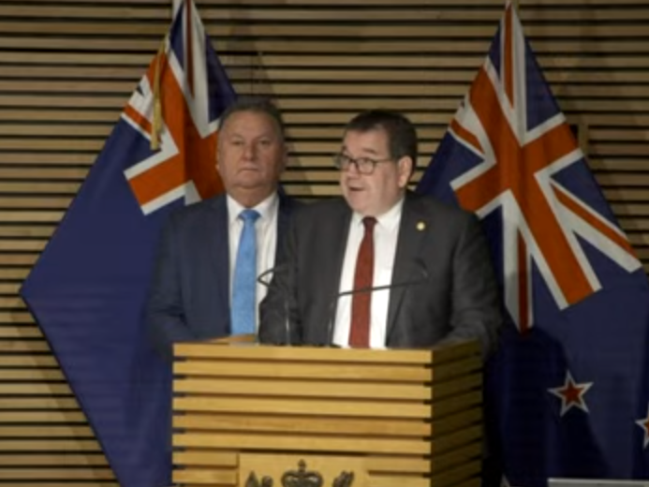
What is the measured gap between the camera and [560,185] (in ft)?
47.5

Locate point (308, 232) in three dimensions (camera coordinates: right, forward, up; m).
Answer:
(-0.05, 11.97, 0.04)

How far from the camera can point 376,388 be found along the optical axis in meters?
10.3

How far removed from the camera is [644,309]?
14361mm

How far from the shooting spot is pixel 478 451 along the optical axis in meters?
11.1

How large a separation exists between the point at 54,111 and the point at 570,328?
8.02 feet

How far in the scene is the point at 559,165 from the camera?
1449cm

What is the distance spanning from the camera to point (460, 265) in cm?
1180

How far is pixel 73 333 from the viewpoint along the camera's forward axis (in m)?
14.6

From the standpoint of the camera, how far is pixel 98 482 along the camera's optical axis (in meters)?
15.5

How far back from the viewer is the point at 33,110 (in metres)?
15.3

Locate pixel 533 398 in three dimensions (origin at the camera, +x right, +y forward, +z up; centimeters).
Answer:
(84, 1456, -63)

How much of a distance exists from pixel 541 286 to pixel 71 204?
1942 millimetres

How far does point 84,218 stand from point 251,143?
58.5 inches

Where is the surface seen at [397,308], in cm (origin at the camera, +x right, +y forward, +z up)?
(23, 1152, -21)

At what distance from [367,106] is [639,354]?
175cm

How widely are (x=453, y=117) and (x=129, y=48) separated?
1.45m

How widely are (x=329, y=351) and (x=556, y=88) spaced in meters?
5.12
